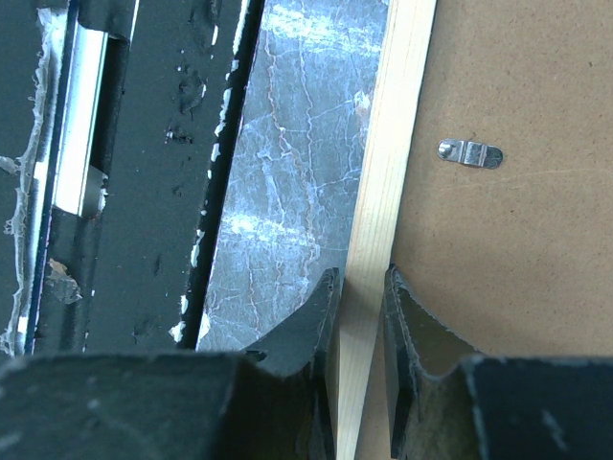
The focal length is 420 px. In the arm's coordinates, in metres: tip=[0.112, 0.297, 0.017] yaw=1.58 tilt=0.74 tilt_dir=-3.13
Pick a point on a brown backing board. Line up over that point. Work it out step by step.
Brown backing board: pixel (592, 249)
Spot straight below the gripper: (364, 276)
Error right in the image ≈ 0.082 m
Error up in the image ≈ 0.010 m
Image right, in the arm's axes = (cos(yaw), sin(yaw)) = (cos(1.58), sin(1.58)) = (-0.009, 1.000)
Image up, in the arm's axes = (-sin(yaw), cos(yaw)) = (-1.000, -0.009)
Move = error right * image right + error up * image up = 0.082 * (-0.009, 1.000) + 0.010 * (-1.000, -0.009) = (-0.011, 0.082) m
Goal = tip + move = (0.112, 0.297) + (-0.011, 0.082) = (0.101, 0.379) m
Distance to move = sqrt((-0.011)^2 + 0.082^2) = 0.083 m
Lined up to begin with (within 0.02 m)? 0.083 >= 0.02, so no
